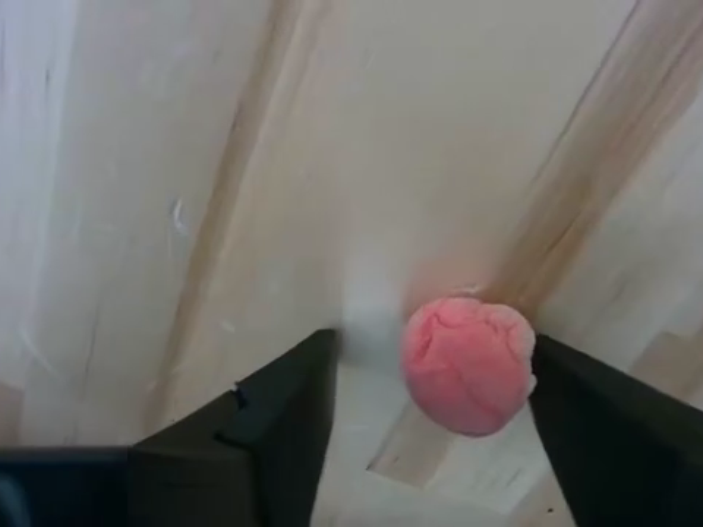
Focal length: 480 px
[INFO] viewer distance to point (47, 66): 9.0 centimetres.
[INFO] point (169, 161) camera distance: 9.5 centimetres.
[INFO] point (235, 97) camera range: 8.9 centimetres.
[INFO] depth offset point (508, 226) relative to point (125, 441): -3.0 centimetres.
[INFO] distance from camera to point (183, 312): 10.9 centimetres.
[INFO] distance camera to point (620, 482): 6.7 centimetres.
